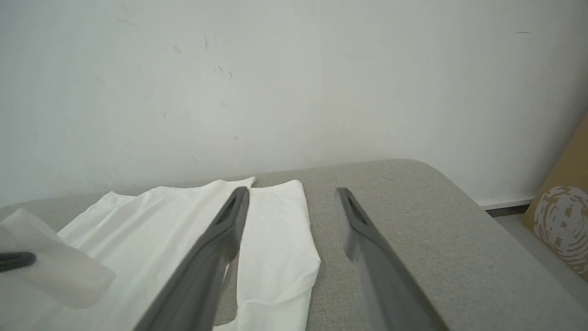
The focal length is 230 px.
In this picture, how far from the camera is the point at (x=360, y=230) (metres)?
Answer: 0.086 m.
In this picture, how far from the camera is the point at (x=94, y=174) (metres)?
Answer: 0.622 m.
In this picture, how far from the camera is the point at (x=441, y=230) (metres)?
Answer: 0.319 m.
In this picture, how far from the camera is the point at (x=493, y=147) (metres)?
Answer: 0.615 m.
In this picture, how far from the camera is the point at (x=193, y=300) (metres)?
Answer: 0.061 m.
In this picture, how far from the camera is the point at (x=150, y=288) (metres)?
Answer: 0.270 m.
